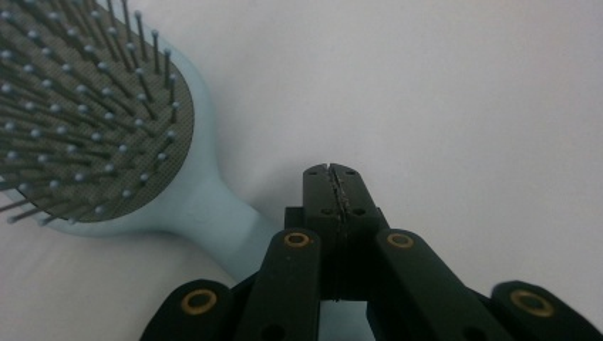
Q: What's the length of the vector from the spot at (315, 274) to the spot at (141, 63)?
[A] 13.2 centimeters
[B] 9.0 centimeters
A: B
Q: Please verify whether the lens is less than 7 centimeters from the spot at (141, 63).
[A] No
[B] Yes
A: A
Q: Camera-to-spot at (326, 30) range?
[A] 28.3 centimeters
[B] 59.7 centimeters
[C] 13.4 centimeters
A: C
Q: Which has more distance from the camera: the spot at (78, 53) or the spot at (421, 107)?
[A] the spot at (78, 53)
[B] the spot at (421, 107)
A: B
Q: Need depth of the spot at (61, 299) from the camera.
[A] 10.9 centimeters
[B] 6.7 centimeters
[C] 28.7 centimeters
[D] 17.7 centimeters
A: A
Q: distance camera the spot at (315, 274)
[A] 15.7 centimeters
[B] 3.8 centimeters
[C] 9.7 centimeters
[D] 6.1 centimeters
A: D
